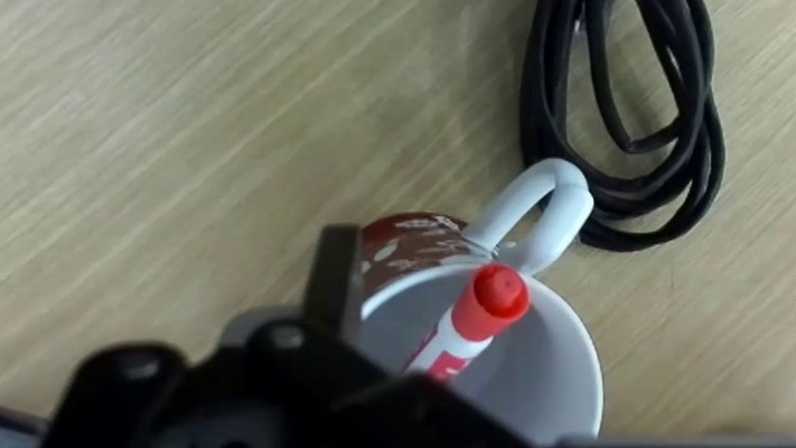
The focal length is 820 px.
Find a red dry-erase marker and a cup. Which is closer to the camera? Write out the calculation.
Red dry-erase marker: at (490, 306), depth ≈ 23.9 cm
Cup: at (531, 379), depth ≈ 30.6 cm
Depths: 23.9 < 30.6
Answer: red dry-erase marker
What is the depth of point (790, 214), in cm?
36.2
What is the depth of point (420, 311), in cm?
33.0
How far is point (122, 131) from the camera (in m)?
0.32
